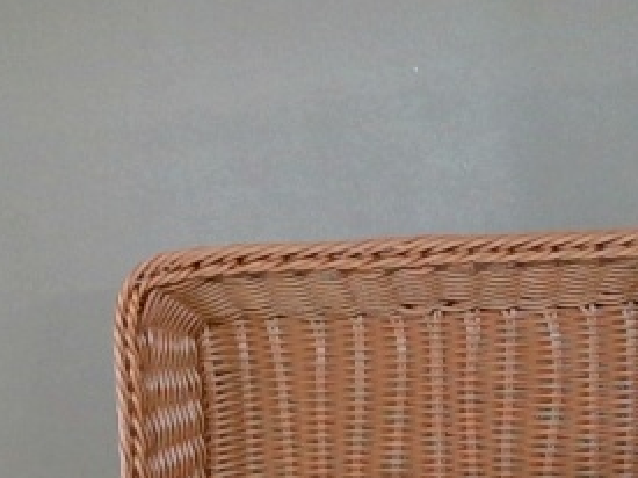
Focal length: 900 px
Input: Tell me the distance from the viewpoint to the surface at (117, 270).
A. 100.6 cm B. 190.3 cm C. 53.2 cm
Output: C
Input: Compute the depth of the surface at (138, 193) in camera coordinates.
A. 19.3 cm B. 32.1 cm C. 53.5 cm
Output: C
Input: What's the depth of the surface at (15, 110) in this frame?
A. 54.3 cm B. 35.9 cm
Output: A
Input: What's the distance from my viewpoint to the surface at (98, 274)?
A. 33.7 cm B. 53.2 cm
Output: B
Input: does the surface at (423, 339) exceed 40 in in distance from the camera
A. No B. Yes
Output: A
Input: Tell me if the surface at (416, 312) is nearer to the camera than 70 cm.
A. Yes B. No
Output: A
